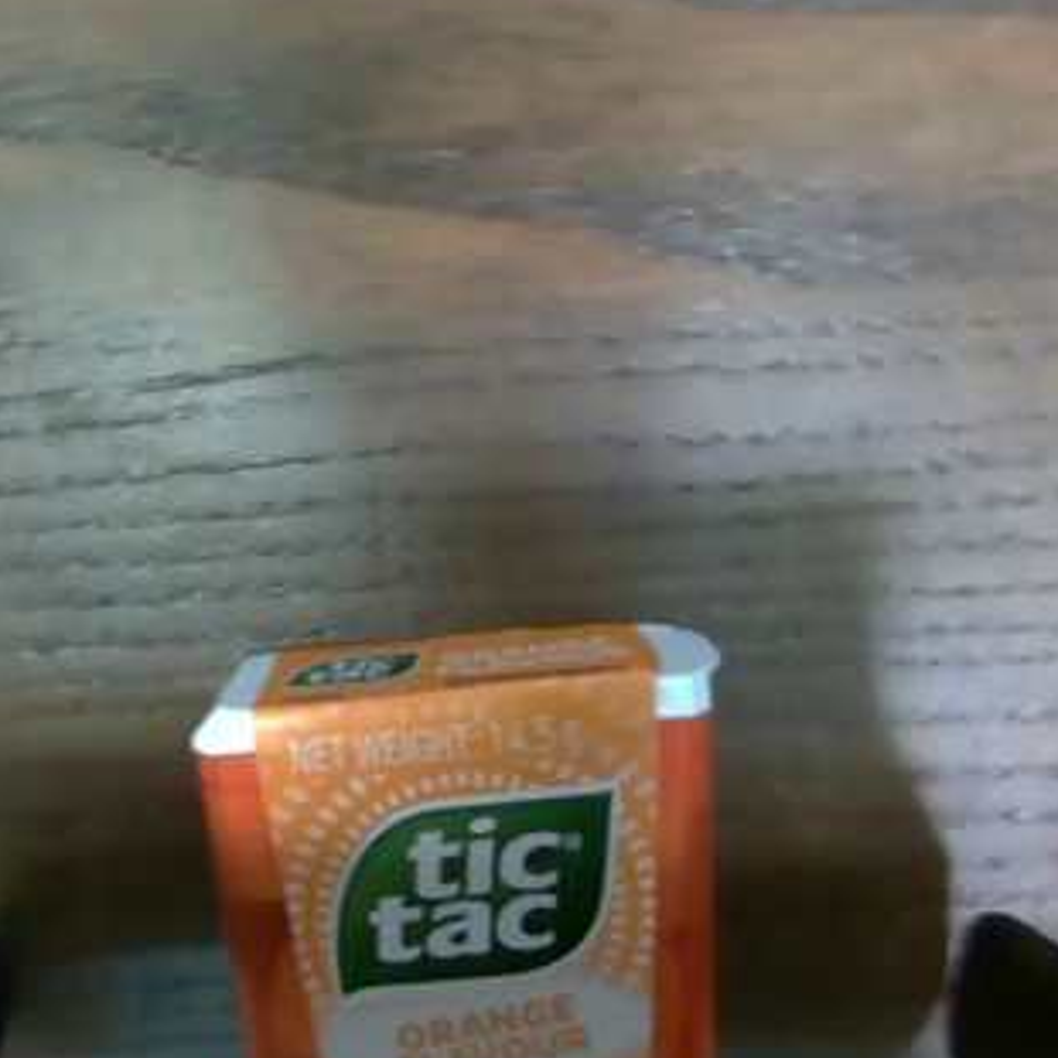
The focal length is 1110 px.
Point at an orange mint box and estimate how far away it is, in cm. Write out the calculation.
Position in the image: (455, 779)
Endpoints: (223, 904), (711, 904)
Apparent size = 711 - 223 = 488 px
Actual size ~ 3.7 cm
Depth = focal length * actual size / apparent size = 1110 * 3.7 / 488 = 8.4 cm
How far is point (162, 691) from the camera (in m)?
0.095
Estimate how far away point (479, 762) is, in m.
0.080
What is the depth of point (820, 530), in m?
0.093
